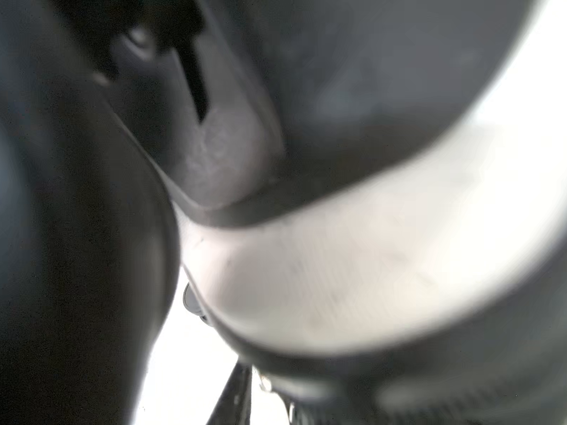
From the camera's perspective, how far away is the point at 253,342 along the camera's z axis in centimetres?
5.9

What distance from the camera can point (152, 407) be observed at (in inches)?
8.90

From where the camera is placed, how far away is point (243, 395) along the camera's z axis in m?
0.06

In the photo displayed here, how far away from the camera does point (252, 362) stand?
63mm
